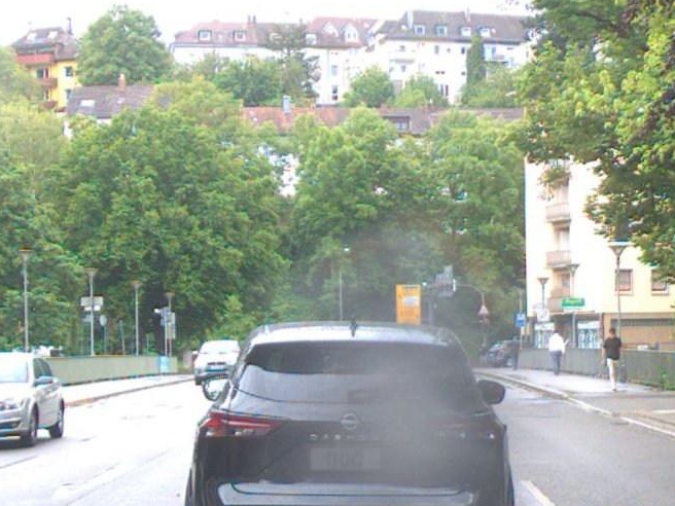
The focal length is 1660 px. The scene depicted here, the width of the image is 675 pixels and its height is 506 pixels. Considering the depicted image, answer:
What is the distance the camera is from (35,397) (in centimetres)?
2682

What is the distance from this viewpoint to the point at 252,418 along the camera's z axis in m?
8.51

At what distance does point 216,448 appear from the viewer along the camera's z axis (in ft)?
28.0

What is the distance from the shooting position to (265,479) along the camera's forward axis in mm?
8421

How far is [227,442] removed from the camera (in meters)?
8.62
